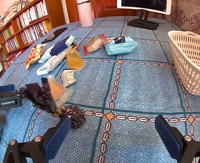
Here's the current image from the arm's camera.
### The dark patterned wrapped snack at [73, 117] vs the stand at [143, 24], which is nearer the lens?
the dark patterned wrapped snack

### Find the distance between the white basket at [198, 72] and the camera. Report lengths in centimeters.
8.4 centimeters

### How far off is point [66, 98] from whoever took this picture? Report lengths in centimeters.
16.9 centimeters

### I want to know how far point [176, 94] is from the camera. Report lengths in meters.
0.142 meters

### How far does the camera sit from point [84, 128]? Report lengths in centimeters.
13.3 centimeters

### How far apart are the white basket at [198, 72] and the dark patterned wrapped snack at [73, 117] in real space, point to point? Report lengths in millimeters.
172 millimeters

